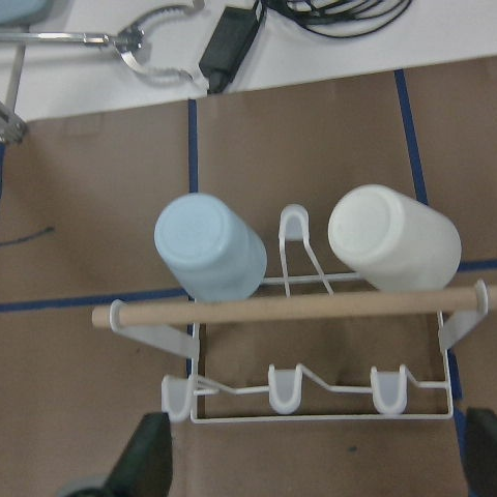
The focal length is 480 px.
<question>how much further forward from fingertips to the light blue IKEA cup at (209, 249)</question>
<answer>About 0.165 metres</answer>
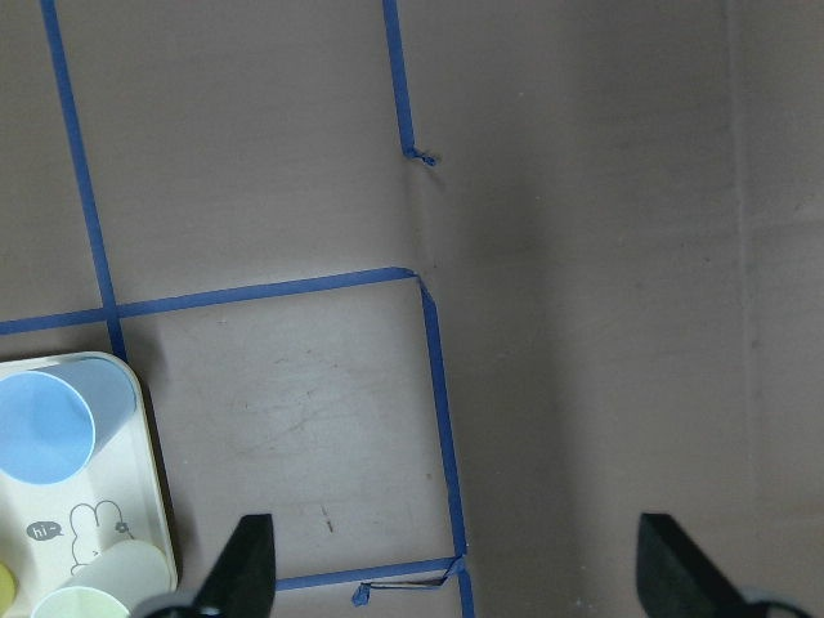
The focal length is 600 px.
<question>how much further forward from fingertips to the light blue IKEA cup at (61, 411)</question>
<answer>About 0.284 metres</answer>
